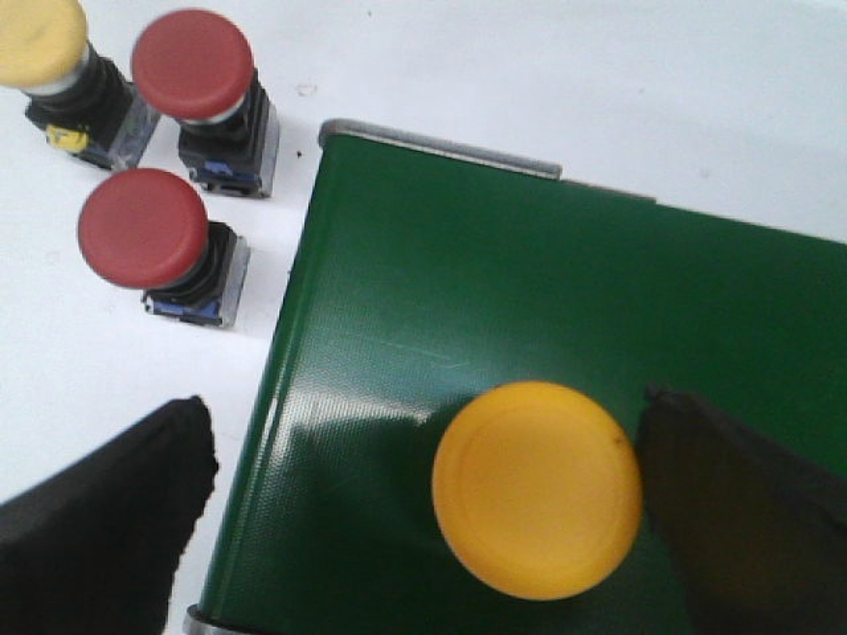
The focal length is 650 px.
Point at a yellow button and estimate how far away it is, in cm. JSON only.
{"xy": [536, 488], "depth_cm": 11.8}
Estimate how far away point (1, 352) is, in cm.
26.3
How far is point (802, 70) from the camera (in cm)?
31.1
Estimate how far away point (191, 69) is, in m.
0.212
